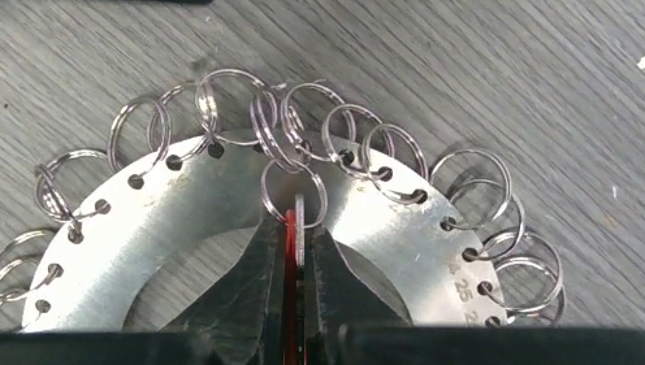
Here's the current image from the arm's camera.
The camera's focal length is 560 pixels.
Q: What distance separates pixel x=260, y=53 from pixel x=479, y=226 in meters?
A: ~0.079 metres
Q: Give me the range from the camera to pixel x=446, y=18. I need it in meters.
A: 0.152 metres, roughly.
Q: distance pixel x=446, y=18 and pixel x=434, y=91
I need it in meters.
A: approx 0.020 metres
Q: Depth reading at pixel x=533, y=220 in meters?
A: It's 0.164 metres away.
